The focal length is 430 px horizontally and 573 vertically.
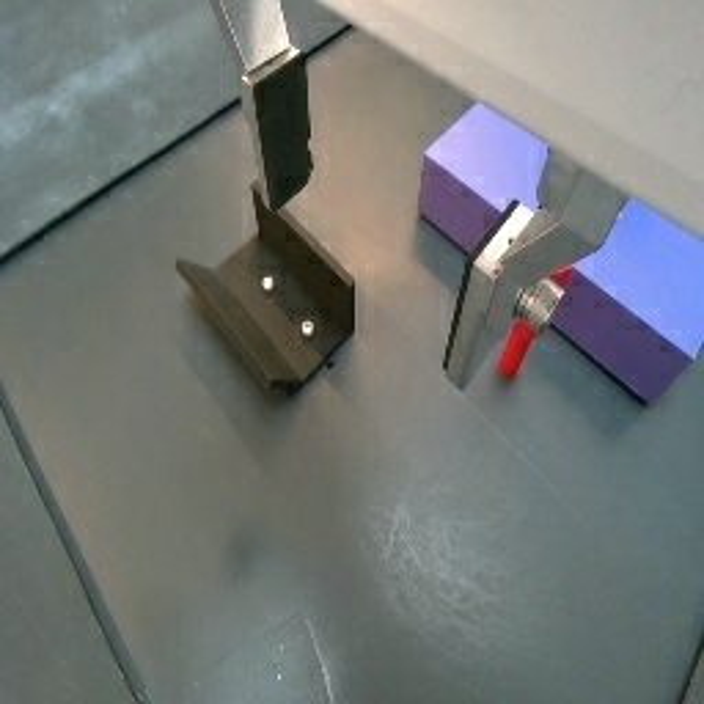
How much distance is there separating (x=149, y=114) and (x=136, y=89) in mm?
21

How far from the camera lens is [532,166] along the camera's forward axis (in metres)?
0.363

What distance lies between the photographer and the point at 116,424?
1.059ft

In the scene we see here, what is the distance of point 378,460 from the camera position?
12.20 inches

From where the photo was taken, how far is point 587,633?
0.859 ft

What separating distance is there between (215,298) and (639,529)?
326 mm

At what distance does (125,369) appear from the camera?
343 mm

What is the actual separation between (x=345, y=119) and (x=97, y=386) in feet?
1.065

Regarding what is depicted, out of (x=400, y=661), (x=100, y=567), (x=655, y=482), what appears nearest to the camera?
(x=400, y=661)

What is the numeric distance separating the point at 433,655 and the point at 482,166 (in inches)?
11.21

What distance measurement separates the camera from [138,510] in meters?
0.295

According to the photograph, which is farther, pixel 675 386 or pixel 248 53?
pixel 675 386

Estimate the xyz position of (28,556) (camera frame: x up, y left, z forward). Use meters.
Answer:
(-0.096, 0.197, 0.266)

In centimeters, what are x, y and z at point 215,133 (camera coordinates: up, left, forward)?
(18.1, 14.1, 47.1)

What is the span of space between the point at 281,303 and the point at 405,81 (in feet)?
0.942

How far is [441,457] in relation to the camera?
311 millimetres

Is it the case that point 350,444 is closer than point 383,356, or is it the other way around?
point 350,444

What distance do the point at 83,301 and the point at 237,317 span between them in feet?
0.495

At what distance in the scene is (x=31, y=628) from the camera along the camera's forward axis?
0.808 ft

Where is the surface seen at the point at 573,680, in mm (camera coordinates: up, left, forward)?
(-146, -136, 251)

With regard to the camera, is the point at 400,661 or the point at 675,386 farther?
the point at 675,386

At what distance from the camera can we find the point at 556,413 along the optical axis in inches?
12.79

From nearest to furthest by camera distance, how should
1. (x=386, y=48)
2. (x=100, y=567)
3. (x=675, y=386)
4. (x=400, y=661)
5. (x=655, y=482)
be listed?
(x=400, y=661) → (x=100, y=567) → (x=655, y=482) → (x=675, y=386) → (x=386, y=48)
